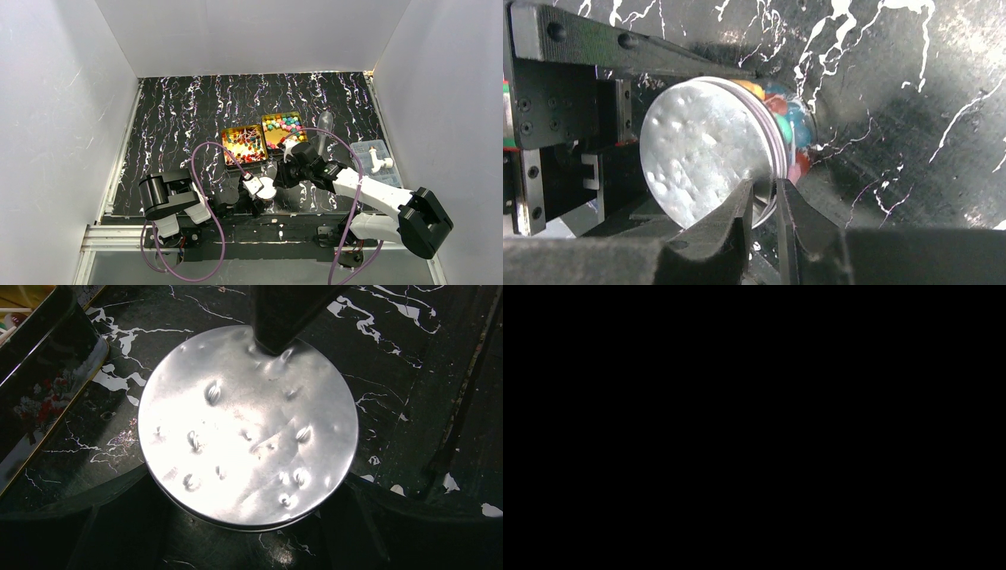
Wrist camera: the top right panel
### Which of point (511, 49) and point (663, 150) is the camera farther from?
A. point (663, 150)
B. point (511, 49)
A. point (663, 150)

### which is nearer, point (561, 19) or point (870, 106)
A. point (561, 19)
B. point (870, 106)
A. point (561, 19)

### what is distance of point (968, 255) to the camera
A. 1 cm
B. 2 cm
C. 3 cm
C. 3 cm

### Tell me how far into the scene point (947, 21) sits, measured from the camera.
A. 162 cm
B. 34 cm
C. 15 cm
D. 74 cm
C. 15 cm

